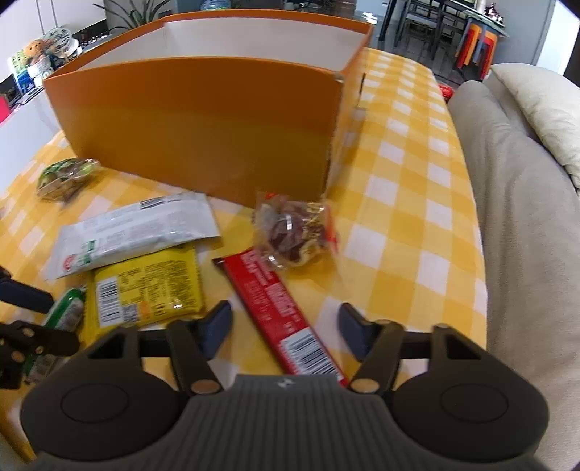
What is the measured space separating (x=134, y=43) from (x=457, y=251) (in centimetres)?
44.4

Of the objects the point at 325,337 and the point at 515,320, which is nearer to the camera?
the point at 325,337

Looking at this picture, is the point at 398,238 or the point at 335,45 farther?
the point at 335,45

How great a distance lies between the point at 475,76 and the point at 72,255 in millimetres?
3043

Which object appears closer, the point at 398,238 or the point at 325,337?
the point at 325,337

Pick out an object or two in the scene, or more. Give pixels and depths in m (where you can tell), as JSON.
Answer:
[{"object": "clear-wrapped cake", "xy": [294, 232]}, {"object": "orange box", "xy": [203, 123], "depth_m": 0.154}, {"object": "long red foil-wrapped bar", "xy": [281, 313], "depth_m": 0.148}]

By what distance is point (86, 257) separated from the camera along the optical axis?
0.149 m

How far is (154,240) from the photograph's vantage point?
0.166 metres

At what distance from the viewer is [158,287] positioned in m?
0.159

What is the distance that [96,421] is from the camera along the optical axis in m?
0.037

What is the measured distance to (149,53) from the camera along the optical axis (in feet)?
0.915

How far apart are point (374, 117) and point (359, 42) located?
98mm

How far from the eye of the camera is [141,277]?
0.525 feet

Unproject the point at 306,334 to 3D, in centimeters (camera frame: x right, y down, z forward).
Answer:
(1.0, 4.8, 14.2)

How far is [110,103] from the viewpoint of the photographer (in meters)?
0.158

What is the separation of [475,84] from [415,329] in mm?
831

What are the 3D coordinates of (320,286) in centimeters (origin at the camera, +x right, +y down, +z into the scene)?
(2.1, 2.7, 17.3)

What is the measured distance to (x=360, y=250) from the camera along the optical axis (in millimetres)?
190
